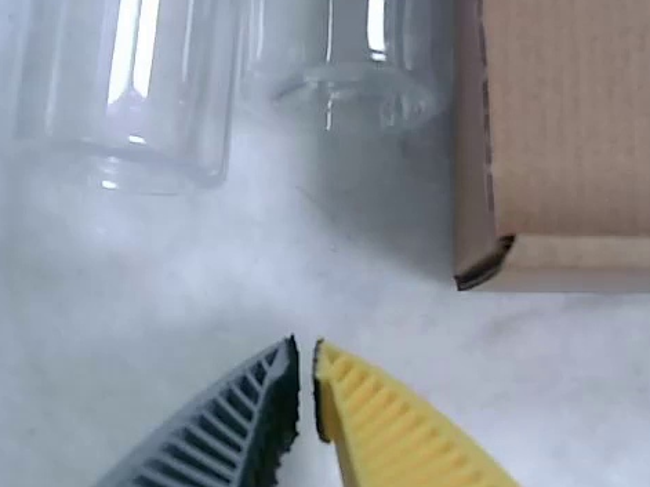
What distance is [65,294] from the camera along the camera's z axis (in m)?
0.157

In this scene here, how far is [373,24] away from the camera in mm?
164

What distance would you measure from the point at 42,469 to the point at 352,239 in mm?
95

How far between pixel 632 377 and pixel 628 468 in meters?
0.022

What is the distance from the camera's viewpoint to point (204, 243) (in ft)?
0.514

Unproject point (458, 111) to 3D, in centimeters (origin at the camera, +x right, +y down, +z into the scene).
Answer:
(3.5, -3.5, 16.2)

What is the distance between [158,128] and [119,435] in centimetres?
7.7

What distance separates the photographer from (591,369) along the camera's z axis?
0.516ft

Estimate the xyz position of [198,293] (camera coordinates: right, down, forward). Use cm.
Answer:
(-3.1, 1.2, 15.5)

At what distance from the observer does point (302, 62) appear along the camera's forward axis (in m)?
0.162

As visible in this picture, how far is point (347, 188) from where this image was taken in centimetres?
15.7

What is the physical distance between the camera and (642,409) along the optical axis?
0.156 metres

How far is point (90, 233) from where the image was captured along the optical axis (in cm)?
15.8

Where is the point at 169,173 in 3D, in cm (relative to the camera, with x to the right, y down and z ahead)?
(-4.0, -1.8, 16.0)

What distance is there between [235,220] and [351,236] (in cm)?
3.0

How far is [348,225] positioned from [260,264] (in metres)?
0.024

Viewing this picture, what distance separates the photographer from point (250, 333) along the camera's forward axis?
152 millimetres

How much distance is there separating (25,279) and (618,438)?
0.154 metres
